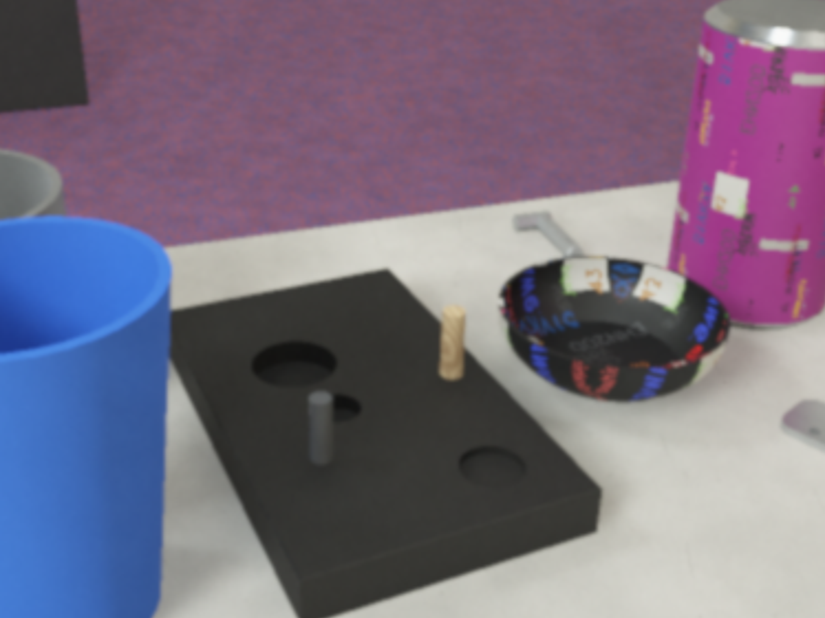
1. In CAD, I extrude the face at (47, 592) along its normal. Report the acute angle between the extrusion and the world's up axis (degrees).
84°.
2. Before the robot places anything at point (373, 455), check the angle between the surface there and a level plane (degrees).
0°.
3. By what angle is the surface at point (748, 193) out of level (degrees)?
90°.
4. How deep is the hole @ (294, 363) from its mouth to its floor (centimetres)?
0.9cm.
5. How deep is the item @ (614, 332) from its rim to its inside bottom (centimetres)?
2.2cm.
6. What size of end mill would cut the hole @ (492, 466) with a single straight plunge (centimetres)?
2.1cm.
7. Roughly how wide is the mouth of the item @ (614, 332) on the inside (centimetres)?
7.9cm.
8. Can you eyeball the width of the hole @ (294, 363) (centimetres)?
3.0cm.
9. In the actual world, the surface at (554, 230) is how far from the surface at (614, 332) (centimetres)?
9.2cm.
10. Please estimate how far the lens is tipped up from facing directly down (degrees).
60°.
